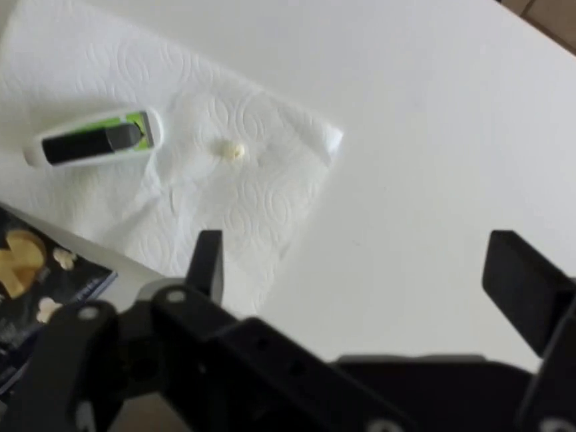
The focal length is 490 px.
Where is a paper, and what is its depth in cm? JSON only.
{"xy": [83, 63], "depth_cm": 40.0}
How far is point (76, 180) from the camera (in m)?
0.411
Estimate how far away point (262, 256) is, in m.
0.427
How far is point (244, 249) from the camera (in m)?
0.424
